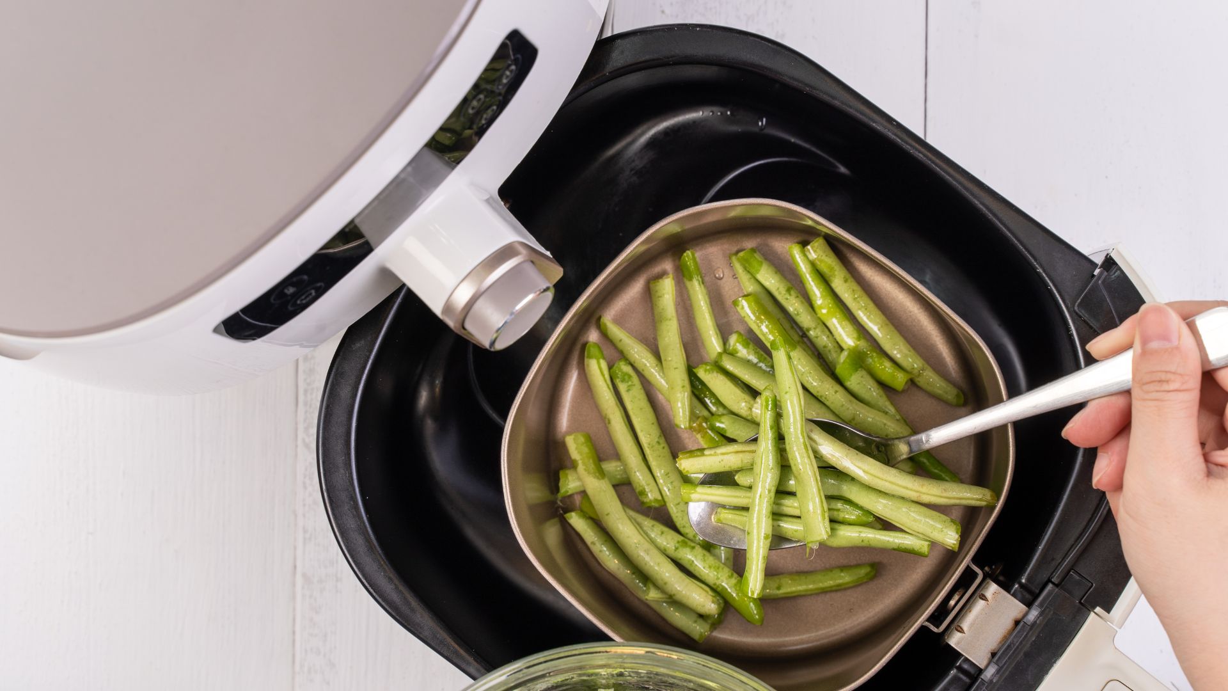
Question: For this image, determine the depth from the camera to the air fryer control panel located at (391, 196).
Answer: Looks like 26.8 cm.

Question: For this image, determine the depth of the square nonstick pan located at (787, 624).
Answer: Looks like 39.8 cm.

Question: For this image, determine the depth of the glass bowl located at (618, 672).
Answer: Looks like 34.2 cm.

